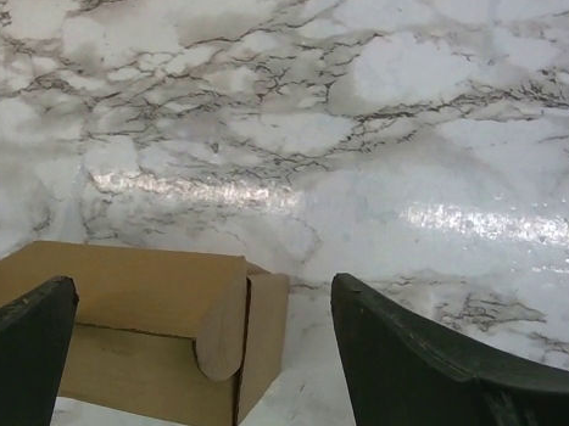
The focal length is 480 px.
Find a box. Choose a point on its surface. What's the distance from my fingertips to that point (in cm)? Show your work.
Where the fingertips would meet: pixel (200, 287), depth ~ 14.9 cm
Box: pixel (177, 342), depth ~ 15.4 cm
Ahead = object depth - fingertip depth = 15.4 - 14.9 = 0.5 cm
Right of the fingertips ~ -0.8 cm
Down from the fingertips ~ 1.9 cm
Total distance = sqrt(ahead**2 + right**2 + down**2) = sqrt(0.5**2 + (-0.8)**2 + 1.9**2) = 2.1 cm
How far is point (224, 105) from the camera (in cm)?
30.7
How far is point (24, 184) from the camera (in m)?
0.348
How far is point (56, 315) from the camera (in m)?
0.133
